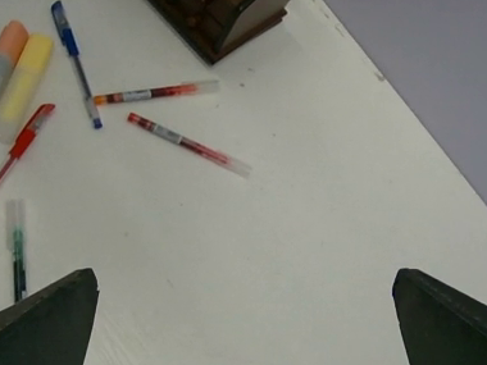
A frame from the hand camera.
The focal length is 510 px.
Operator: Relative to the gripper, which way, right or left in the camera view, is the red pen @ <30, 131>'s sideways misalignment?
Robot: left
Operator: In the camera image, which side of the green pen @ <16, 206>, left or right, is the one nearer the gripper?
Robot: right
